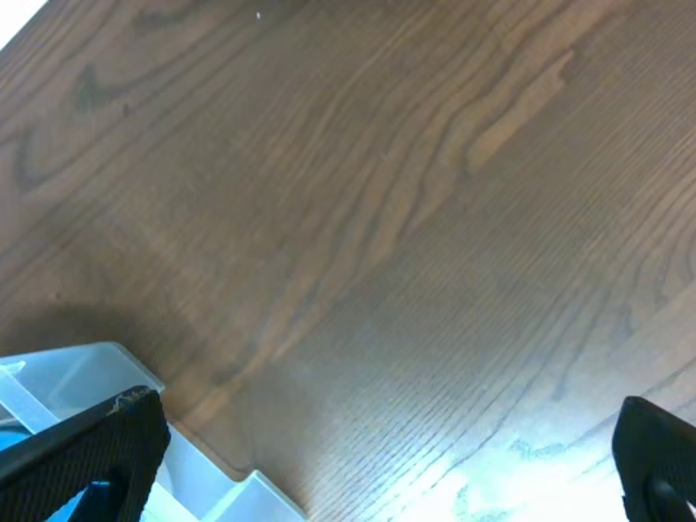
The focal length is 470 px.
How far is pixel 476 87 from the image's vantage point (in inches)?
14.33

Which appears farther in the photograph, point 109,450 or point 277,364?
point 277,364

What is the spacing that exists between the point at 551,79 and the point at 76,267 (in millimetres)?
425

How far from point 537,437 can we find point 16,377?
0.362 metres

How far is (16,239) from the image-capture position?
429 millimetres

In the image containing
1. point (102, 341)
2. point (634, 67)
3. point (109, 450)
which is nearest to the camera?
point (109, 450)

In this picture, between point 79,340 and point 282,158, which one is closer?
point 282,158

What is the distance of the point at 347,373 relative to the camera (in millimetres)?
388

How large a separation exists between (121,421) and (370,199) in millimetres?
307

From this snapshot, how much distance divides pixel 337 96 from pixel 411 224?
0.119 m

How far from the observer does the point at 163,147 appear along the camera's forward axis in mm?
405

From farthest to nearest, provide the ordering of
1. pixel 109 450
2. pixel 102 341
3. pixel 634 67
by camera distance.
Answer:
pixel 102 341, pixel 634 67, pixel 109 450

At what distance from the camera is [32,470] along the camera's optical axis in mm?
71

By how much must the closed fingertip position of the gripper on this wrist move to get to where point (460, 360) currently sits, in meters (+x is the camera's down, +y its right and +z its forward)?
(0.046, 0.084, 0.279)

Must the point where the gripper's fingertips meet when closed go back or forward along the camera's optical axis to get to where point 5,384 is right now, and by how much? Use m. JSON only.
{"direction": "forward", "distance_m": 0.186}

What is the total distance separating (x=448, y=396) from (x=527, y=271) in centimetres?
11.8

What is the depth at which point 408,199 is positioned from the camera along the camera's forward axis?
37.5 cm

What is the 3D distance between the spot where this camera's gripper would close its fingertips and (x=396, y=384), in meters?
0.297

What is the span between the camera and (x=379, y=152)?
377 millimetres

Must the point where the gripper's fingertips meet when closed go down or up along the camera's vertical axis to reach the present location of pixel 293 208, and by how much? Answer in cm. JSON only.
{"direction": "up", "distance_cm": 7.8}

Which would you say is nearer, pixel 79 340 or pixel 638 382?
pixel 638 382

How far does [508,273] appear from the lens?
1.200ft

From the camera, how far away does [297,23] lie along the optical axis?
0.384 meters

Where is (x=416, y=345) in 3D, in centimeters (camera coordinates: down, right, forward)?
(6.9, 5.6, 37.8)

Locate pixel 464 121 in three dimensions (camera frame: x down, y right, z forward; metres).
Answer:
(-0.111, 0.093, 0.366)

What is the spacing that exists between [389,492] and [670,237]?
0.998 feet

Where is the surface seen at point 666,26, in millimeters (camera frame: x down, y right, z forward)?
(-181, 245, 341)
